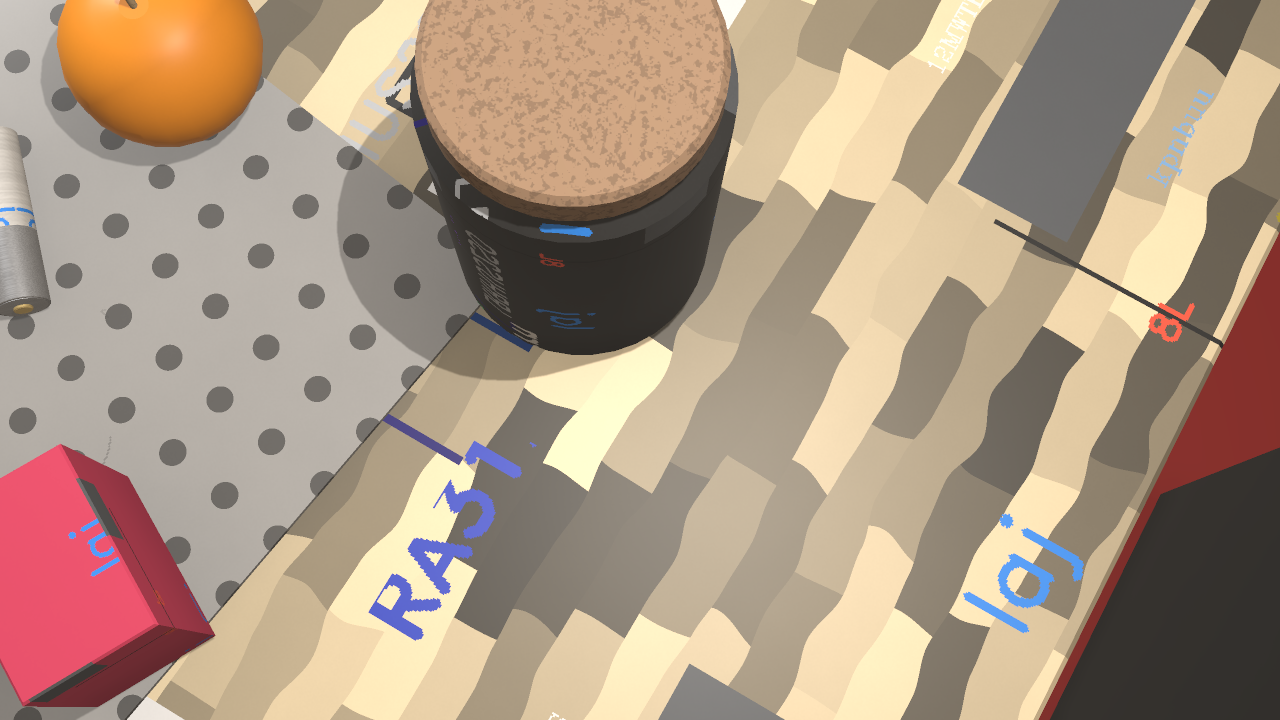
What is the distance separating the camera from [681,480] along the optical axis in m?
0.497

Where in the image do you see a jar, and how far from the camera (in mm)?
(577, 157), 363 mm

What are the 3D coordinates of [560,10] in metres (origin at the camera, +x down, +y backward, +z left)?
(-0.090, -0.372, 0.021)

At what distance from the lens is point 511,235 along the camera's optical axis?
383 millimetres

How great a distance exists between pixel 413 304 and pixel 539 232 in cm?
14.1

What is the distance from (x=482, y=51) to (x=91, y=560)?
19.0 centimetres

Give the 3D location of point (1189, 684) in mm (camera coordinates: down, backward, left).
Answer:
(205, -909, -347)

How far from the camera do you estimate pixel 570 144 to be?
1.193 ft

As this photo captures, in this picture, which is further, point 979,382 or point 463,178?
point 979,382

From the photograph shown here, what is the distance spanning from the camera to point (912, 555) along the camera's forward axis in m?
0.492

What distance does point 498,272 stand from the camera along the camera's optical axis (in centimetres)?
42.7

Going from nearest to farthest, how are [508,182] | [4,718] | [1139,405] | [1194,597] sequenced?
[508,182]
[4,718]
[1139,405]
[1194,597]

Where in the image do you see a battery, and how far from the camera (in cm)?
[18, 237], 49.2 cm

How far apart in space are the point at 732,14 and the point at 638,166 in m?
0.197

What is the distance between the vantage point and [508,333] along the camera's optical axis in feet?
1.667

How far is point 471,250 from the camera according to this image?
0.426 metres

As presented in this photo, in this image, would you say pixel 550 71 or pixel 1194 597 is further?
pixel 1194 597

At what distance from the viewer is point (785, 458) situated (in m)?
0.499

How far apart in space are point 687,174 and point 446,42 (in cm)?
7.1
